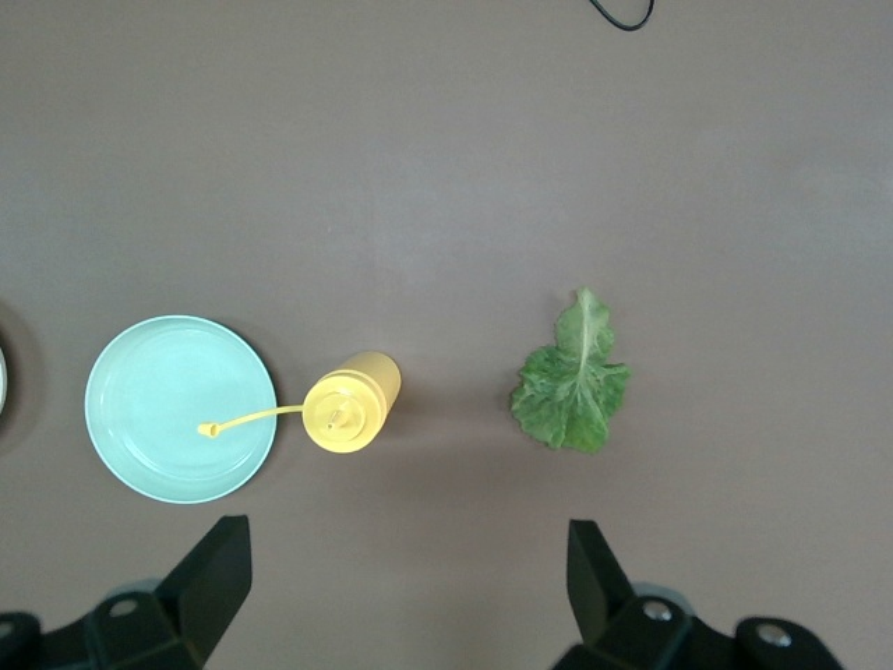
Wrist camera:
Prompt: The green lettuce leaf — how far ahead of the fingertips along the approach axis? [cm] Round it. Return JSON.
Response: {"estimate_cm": 39}

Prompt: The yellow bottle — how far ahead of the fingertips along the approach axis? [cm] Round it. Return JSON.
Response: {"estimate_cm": 25}

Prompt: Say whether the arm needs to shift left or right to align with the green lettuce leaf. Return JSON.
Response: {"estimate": "right"}

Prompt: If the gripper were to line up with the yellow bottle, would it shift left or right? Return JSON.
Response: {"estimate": "left"}

